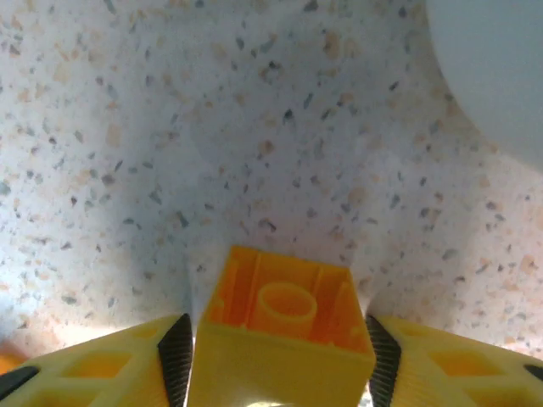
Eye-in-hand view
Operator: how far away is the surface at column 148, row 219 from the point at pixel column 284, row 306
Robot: 0.041 meters
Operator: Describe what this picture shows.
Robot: A gripper holds a yellow-orange toy building brick, its hollow underside partly visible, above a pale speckled surface, with part of a smooth white object in the top right corner.
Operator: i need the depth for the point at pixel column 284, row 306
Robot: 0.076 meters
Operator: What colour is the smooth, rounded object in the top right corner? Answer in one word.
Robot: White
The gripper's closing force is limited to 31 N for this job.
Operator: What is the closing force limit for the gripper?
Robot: 31 N
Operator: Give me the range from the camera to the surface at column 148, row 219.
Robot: 0.086 meters
